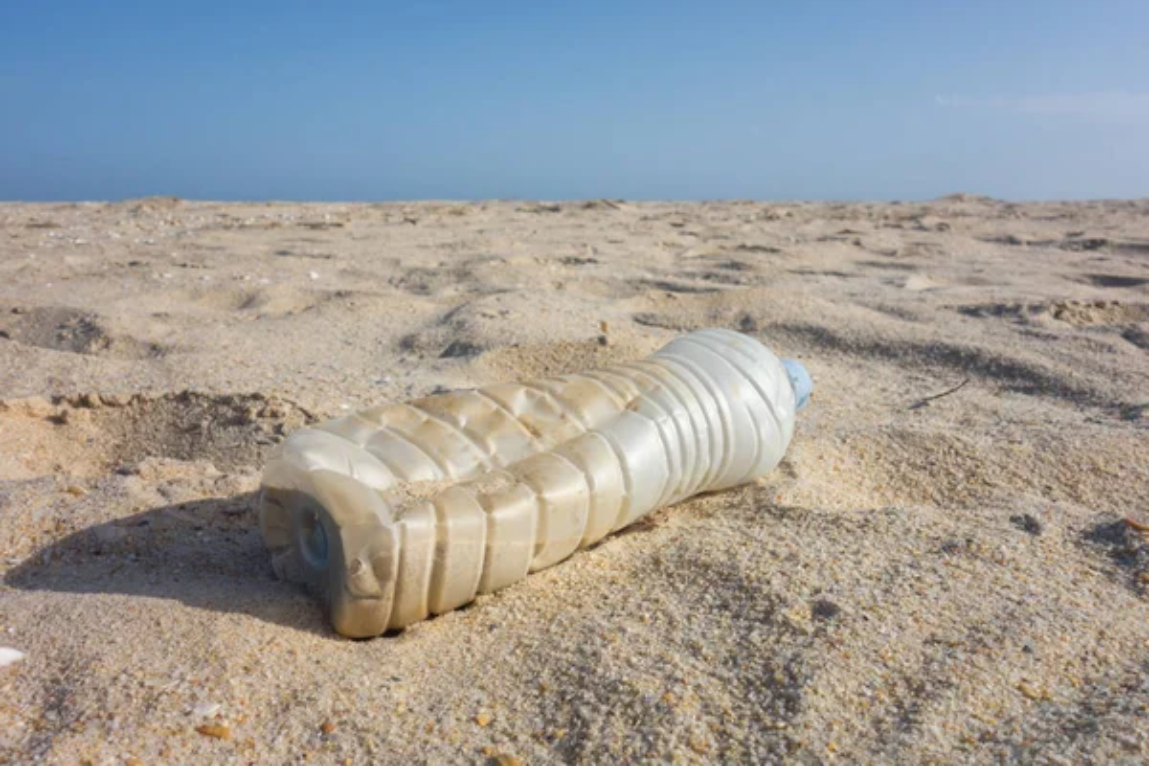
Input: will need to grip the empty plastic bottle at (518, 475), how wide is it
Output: 3.0 inches
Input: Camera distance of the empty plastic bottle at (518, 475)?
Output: 20.7 inches
